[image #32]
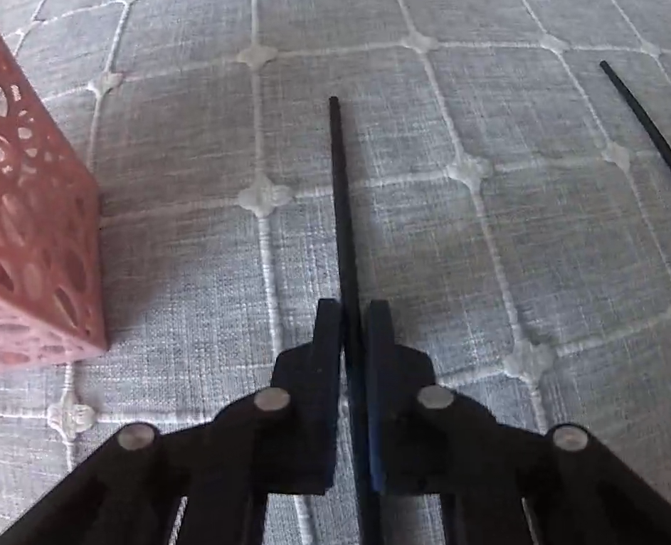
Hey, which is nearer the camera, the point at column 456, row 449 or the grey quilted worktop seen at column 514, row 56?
The point at column 456, row 449
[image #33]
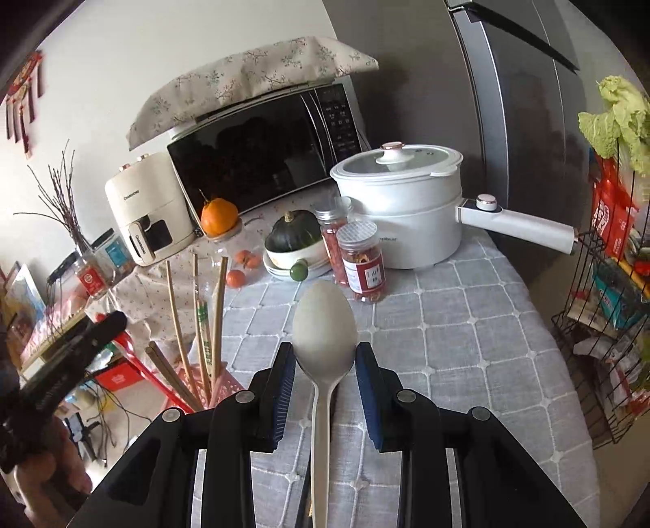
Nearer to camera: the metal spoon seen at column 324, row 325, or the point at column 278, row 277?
The metal spoon seen at column 324, row 325
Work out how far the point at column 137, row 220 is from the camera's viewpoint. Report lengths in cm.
50.4 centimeters
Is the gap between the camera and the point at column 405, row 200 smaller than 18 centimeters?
No
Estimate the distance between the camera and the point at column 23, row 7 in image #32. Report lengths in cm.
18.9 centimeters
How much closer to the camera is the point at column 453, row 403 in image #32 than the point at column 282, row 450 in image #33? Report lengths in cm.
16.1 centimeters
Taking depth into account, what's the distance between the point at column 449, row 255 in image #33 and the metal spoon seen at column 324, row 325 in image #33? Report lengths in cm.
35.7 centimeters
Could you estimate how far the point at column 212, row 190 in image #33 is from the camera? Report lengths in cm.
50.9 centimeters
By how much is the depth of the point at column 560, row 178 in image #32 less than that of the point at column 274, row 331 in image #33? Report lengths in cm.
24.9 centimeters
